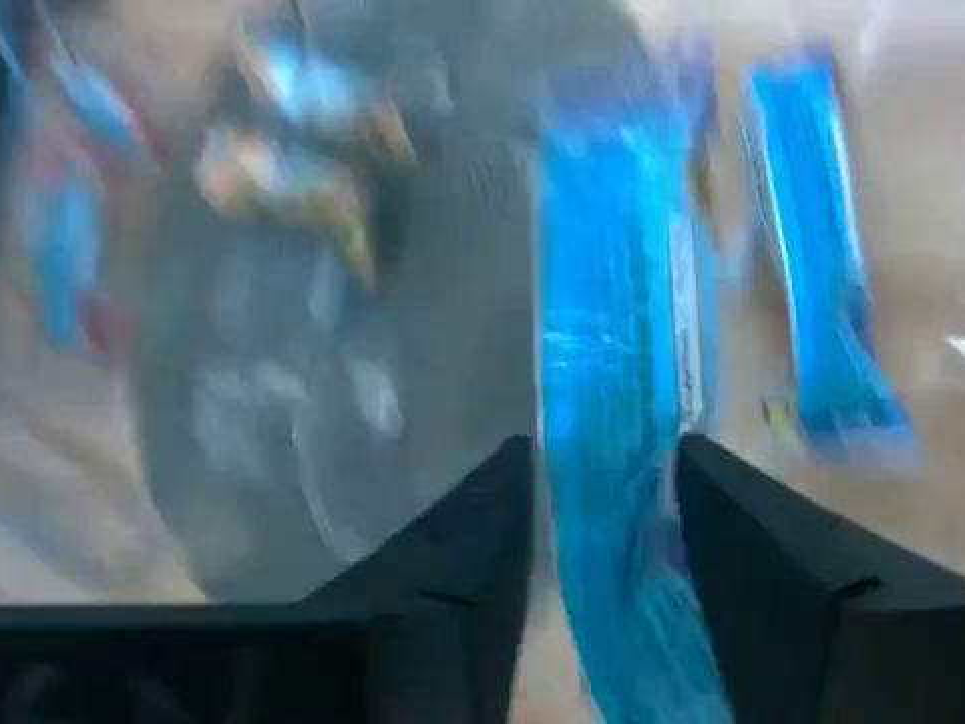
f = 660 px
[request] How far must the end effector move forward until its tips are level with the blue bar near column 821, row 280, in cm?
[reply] 9.1 centimeters forward.
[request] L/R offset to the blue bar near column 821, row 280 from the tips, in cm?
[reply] Roughly 6.7 centimeters right for the blue bar near column 821, row 280.
